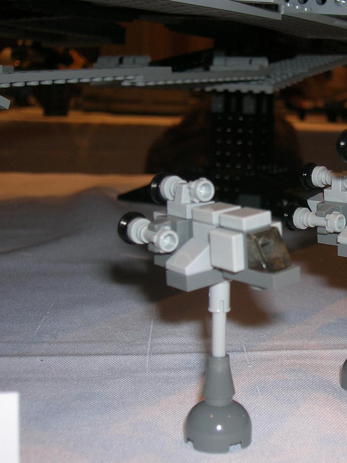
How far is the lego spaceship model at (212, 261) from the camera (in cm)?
19.1
